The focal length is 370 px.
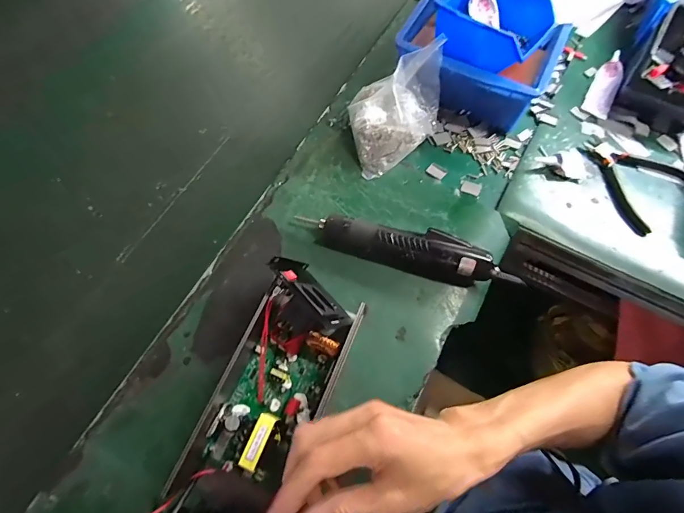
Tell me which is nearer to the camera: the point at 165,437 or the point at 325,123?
the point at 165,437

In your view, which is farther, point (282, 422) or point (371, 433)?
point (282, 422)

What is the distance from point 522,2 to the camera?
1.629ft

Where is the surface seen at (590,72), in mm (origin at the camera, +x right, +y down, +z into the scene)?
(382, -282, 574)

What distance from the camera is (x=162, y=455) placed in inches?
14.67

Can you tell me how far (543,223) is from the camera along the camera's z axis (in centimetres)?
49.5

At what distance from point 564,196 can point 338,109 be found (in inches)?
13.02

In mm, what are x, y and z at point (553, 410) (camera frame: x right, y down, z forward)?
(173, 126, 305)

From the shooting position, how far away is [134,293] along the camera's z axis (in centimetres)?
48.0

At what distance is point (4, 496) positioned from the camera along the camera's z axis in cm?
38.0

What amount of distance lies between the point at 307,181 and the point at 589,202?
369 mm

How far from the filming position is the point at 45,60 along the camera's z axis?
3.036 feet

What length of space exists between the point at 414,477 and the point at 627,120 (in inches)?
22.39

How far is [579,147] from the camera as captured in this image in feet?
1.698

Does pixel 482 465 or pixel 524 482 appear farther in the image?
pixel 524 482

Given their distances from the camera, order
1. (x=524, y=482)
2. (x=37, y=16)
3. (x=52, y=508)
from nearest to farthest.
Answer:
1. (x=52, y=508)
2. (x=524, y=482)
3. (x=37, y=16)

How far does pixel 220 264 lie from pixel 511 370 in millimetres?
983

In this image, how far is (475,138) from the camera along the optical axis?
1.732 feet

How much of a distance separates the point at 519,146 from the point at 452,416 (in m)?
0.396

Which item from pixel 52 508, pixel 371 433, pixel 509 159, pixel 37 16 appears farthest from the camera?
pixel 37 16

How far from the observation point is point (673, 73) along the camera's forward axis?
0.480 metres

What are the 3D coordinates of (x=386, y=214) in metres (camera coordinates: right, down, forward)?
(0.058, -0.054, 0.484)

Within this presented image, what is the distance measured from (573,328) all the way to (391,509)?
0.981m
